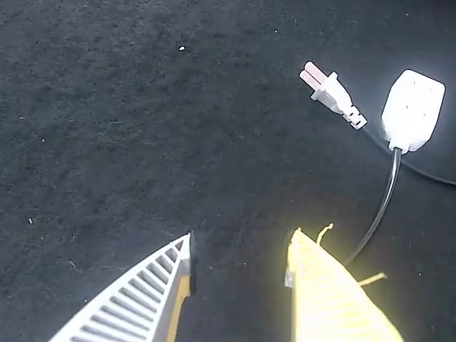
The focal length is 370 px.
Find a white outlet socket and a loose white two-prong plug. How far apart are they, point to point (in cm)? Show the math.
White outlet socket: pixel (413, 108), depth: about 24.9 cm
Loose white two-prong plug: pixel (331, 91), depth: about 24.9 cm
Offset across the image: about 5.6 cm
Depth offset = 24.9 - 24.9 = 0.0 cm
Total distance = sqrt(offset across the image^2 + depth offset^2) = sqrt(5.6^2 + 0.0^2) = 5.6 cm
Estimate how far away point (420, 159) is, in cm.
25.5
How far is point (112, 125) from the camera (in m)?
0.233
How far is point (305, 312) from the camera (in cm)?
9.2
